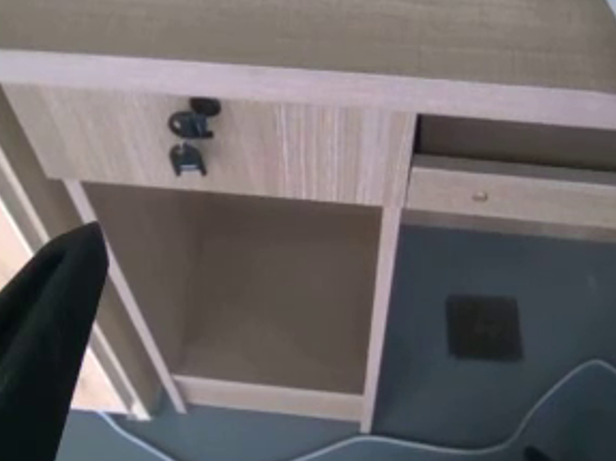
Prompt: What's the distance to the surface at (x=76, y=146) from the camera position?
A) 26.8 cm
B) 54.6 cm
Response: B

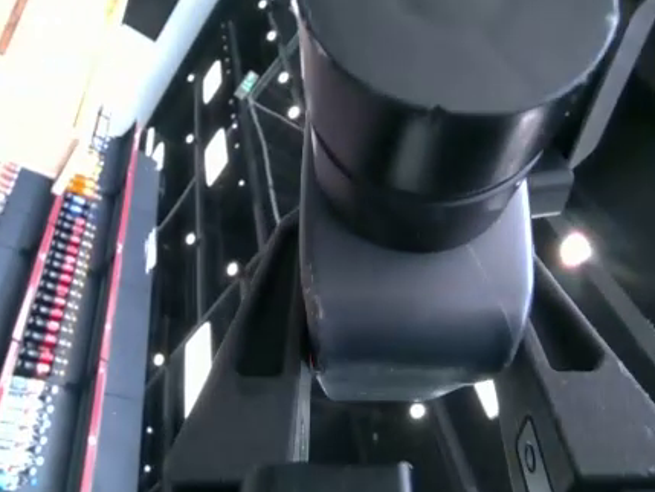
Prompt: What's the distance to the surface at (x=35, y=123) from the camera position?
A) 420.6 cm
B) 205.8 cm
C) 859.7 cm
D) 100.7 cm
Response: D

